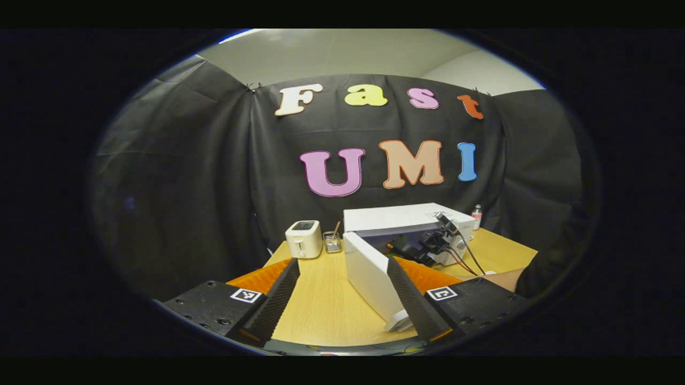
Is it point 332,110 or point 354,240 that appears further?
point 332,110

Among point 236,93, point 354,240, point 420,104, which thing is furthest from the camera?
point 420,104

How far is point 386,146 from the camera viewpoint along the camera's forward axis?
81.6 centimetres

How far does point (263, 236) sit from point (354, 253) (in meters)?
0.735

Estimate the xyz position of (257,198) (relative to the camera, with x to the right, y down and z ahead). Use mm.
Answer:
(-469, 19, 856)

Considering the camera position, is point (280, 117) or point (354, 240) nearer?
point (354, 240)

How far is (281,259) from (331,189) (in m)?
0.453

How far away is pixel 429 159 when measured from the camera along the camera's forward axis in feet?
2.688

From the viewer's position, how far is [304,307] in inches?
14.50

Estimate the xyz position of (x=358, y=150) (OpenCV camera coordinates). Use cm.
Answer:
(8.2, -25.5, 82.1)

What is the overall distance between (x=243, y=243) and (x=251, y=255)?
0.106 meters

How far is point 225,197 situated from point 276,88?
2.463ft

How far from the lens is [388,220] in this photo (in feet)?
1.662

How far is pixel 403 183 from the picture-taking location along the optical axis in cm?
84.6

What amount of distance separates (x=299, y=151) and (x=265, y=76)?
2.624ft

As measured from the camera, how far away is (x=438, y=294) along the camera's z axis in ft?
0.230

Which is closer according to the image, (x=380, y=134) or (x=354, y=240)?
(x=354, y=240)

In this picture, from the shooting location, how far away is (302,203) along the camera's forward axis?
0.874 meters

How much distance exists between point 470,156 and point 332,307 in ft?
3.680

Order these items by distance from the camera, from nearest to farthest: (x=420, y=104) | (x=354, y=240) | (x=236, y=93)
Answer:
(x=354, y=240) → (x=236, y=93) → (x=420, y=104)

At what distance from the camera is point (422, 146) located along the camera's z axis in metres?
0.808

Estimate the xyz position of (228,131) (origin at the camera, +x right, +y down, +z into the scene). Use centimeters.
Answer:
(-57.0, -36.2, 65.6)

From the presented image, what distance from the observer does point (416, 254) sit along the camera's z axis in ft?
1.295
